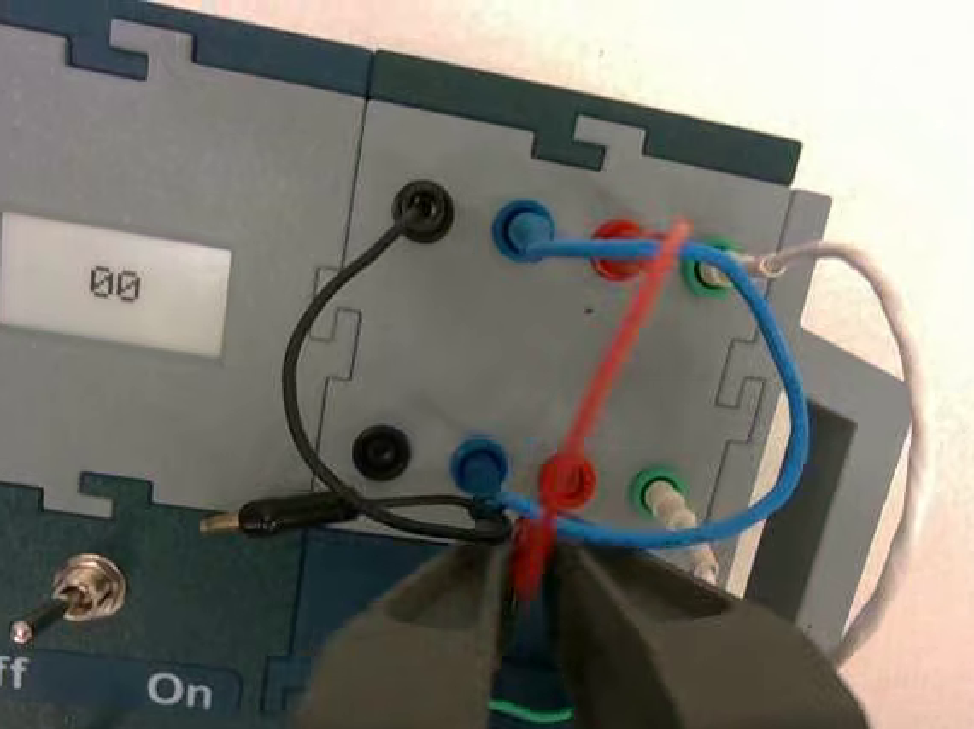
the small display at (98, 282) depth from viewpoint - 16.1 centimeters.
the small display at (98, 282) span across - 2.5 centimeters.
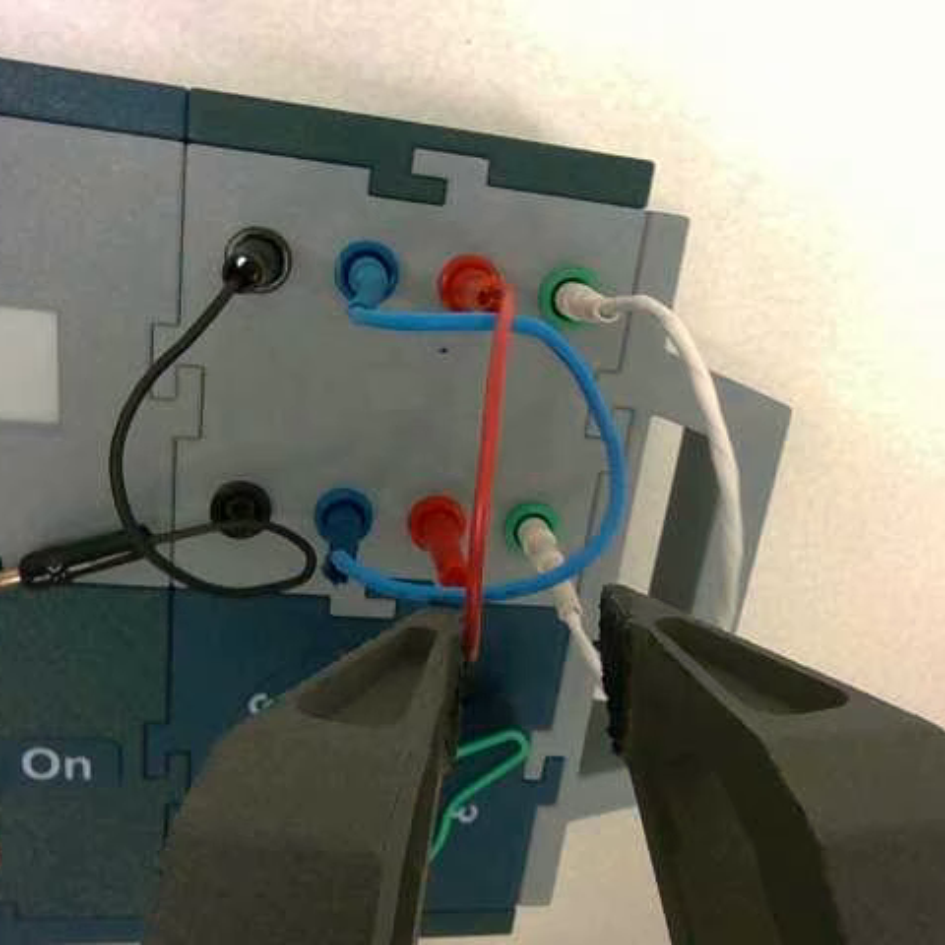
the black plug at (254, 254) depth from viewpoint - 17.3 centimeters.
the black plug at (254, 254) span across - 1.3 centimeters.
